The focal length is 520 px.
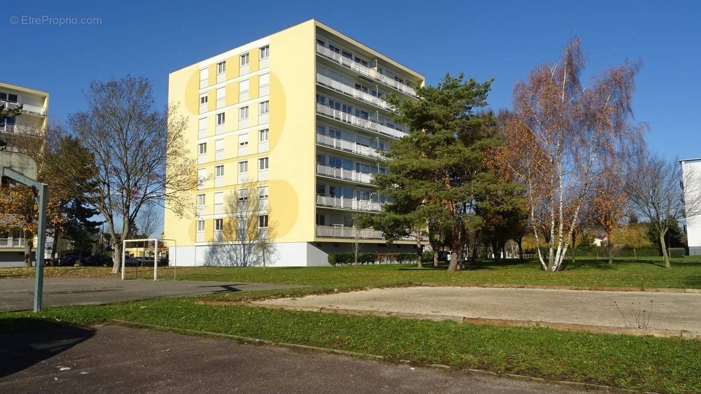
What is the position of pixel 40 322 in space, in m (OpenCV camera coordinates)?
(-5.87, 2.38, 9.78)

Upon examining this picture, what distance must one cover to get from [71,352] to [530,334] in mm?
6594

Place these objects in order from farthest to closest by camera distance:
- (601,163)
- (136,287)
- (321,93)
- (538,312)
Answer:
(321,93) > (601,163) > (136,287) > (538,312)

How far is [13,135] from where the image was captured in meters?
41.2

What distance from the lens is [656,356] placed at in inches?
243

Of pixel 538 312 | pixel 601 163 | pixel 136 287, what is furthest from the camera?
pixel 601 163

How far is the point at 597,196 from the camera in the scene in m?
29.8

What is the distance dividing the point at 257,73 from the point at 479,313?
44430 millimetres

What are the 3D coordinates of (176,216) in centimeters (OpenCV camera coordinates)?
(-1800, 199, 5331)

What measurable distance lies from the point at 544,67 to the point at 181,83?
39987 millimetres

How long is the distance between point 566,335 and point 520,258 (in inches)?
2063

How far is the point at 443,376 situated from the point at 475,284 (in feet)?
43.7

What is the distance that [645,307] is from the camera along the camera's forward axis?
11.1 meters

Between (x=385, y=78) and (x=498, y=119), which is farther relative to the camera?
(x=385, y=78)

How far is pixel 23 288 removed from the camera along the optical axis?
18.9 m

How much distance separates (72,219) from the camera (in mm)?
60750

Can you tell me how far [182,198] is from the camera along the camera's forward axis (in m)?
37.8

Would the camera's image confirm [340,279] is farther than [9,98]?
No

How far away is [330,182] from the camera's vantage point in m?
49.8

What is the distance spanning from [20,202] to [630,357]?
41236 millimetres

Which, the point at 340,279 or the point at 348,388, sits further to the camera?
the point at 340,279

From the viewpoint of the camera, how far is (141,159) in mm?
33000

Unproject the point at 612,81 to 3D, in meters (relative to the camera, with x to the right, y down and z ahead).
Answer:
(15.33, -6.77, 30.23)
